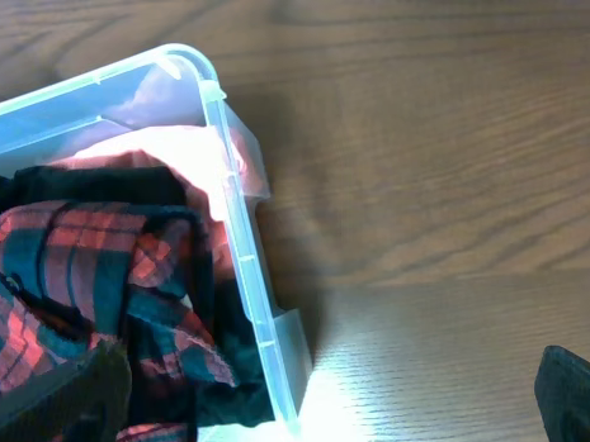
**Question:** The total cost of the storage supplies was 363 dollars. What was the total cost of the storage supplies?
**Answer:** The total cost of the storage supplies was 363 dollars.

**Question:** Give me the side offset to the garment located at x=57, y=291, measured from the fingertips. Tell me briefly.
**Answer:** Should be 15.8 cm to the left.

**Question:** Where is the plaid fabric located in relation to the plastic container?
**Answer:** The plaid fabric is inside the plastic container.

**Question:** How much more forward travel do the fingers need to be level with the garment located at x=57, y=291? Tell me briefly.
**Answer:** The garment located at x=57, y=291: 12.3 cm.

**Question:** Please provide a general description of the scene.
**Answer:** A translucent plastic container holding plaid, dark and pale pink fabric rests on a brown surface with a wood-grain pattern. The surface to the right of the container is largely clear, and dark gripper parts are visible at the lower corners of the image.

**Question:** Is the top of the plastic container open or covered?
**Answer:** The top of the plastic container is open.

